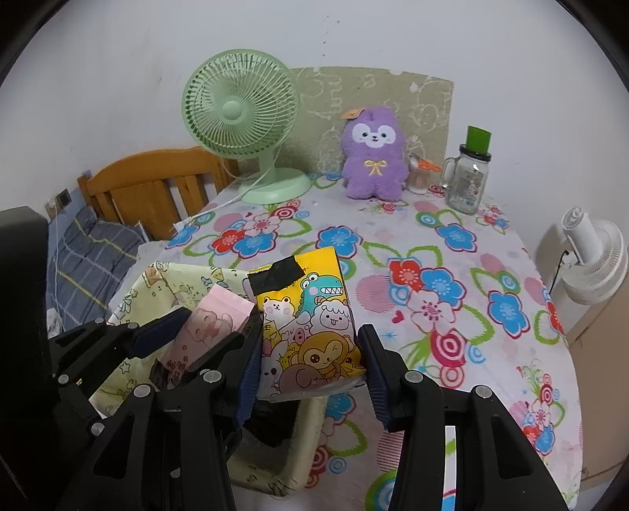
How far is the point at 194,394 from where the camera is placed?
0.066 metres

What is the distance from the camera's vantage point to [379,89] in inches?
16.90

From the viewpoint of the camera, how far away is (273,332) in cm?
11.0

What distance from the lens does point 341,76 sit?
1.395 ft

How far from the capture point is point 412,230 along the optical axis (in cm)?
40.0

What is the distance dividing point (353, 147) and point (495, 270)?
36.3 cm

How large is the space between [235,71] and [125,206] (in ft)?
2.798

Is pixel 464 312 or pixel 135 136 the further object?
pixel 135 136

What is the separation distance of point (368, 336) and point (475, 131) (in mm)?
476

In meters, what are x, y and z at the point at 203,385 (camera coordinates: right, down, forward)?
(-0.038, 0.040, 0.071)

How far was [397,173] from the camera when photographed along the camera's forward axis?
44.7 cm

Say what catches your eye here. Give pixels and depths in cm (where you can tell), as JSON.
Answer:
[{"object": "tissues", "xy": [307, 329], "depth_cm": 10.4}, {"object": "bin", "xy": [274, 463]}]

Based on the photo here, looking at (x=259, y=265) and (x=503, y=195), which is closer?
(x=259, y=265)

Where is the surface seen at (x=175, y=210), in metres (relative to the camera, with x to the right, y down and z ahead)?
(-0.511, -0.221, 0.782)

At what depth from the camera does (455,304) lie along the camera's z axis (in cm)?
27.8

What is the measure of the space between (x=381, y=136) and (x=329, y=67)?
8.68 inches

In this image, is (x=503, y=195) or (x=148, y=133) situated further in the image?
(x=148, y=133)

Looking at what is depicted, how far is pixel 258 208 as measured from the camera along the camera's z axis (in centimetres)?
48.4
